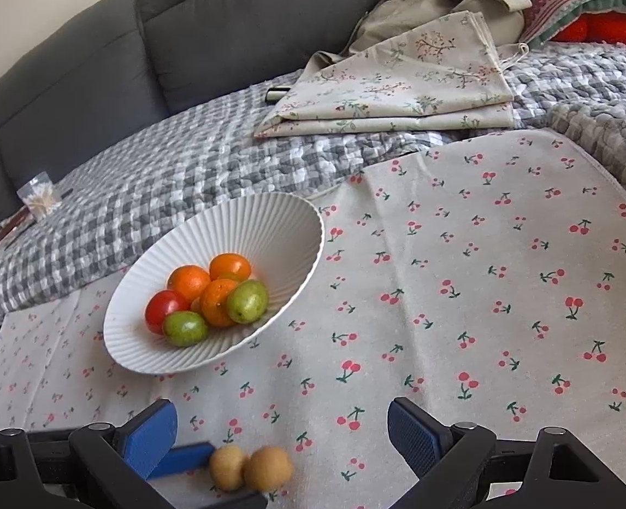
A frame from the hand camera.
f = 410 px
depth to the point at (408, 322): 27.0 centimetres
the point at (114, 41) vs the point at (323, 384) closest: the point at (323, 384)
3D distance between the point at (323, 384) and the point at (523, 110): 35.9 centimetres
